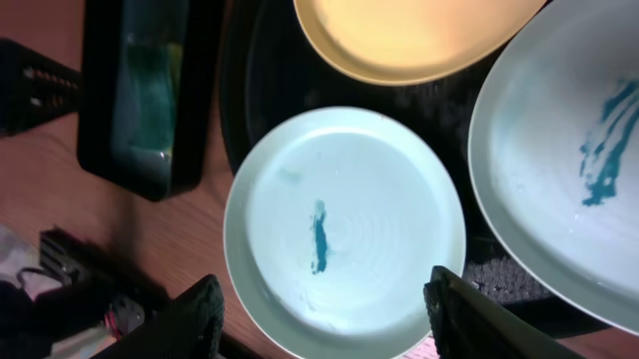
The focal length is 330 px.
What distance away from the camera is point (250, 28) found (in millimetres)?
297

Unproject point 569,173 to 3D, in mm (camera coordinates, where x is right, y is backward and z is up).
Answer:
(149, -188, 3)

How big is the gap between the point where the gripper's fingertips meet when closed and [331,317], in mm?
179

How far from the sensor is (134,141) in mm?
394

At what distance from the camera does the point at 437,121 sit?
225mm

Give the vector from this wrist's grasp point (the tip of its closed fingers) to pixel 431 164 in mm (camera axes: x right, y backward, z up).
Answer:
(79, -126, 45)

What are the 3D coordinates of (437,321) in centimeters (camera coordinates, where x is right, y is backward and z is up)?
(3.0, -7.9, -3.5)

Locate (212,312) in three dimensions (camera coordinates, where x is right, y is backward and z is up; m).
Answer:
(-0.029, -0.090, -0.038)

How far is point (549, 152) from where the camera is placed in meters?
0.192

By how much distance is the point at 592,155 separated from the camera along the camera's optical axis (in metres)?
0.183

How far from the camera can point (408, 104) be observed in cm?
23.4

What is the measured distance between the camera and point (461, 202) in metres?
0.219

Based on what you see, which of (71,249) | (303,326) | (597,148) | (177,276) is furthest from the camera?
(71,249)

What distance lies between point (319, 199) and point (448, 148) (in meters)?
0.107

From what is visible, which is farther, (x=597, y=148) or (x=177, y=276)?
(x=177, y=276)

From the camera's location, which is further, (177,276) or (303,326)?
(177,276)

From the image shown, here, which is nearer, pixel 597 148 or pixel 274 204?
pixel 597 148

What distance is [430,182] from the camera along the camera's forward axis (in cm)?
22.6

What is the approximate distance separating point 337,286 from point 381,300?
36mm

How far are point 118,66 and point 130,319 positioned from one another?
31.7 centimetres

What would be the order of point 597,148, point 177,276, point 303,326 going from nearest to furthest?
point 597,148 → point 303,326 → point 177,276

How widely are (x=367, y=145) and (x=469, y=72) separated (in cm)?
8.4

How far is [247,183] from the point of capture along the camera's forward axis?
0.278 metres

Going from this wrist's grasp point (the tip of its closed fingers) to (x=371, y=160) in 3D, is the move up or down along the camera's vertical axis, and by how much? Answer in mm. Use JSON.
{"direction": "up", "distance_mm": 49}

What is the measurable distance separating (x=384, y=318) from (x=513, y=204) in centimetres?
12.0

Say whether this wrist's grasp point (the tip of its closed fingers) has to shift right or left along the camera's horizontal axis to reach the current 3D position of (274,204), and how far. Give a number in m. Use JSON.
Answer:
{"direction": "left", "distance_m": 0.036}

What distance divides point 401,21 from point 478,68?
0.209 feet
